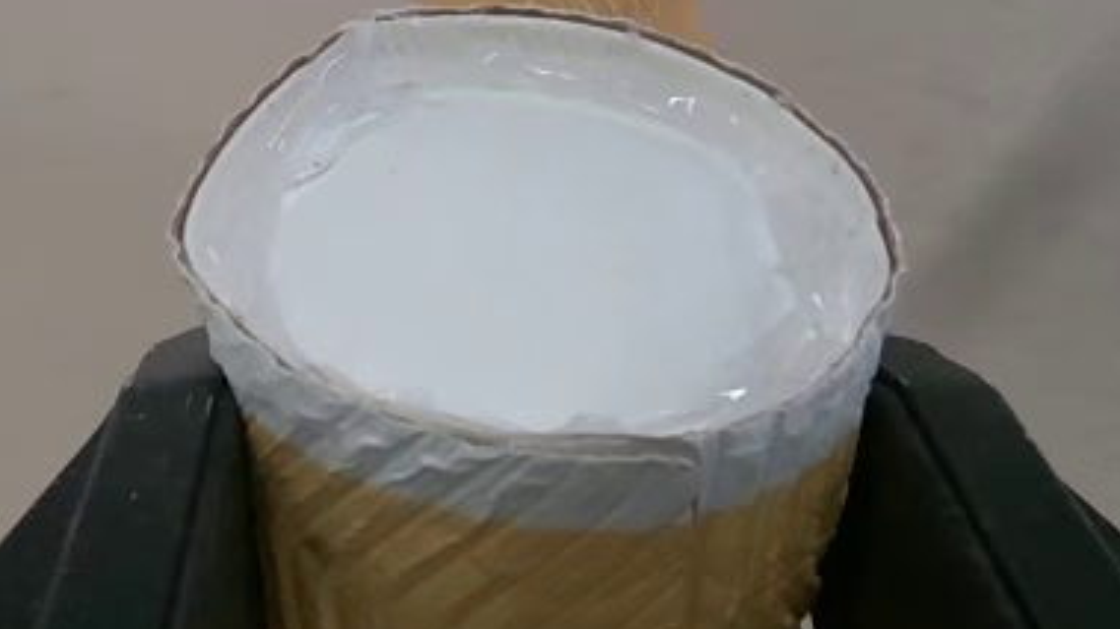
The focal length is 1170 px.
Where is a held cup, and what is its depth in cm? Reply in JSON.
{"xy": [536, 450], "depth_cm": 6.3}
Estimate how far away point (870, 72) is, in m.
0.31
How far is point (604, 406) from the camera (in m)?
0.07
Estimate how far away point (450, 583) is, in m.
0.07
